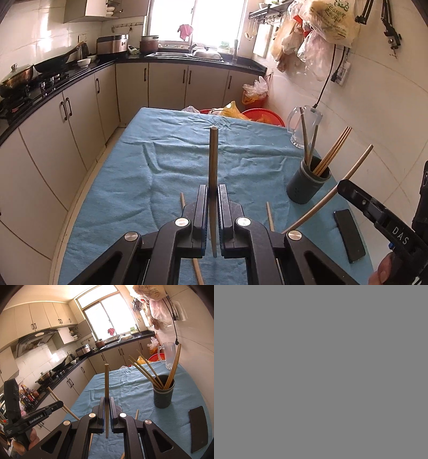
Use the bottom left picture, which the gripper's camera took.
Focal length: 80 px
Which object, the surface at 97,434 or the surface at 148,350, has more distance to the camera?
The surface at 148,350.

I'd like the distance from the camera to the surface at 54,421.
About 80.5 cm.

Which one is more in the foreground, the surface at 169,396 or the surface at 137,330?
The surface at 169,396.

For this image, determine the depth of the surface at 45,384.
About 105.0 cm.

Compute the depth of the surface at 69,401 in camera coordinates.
About 111.7 cm.

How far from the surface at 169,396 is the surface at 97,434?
About 29.1 cm.

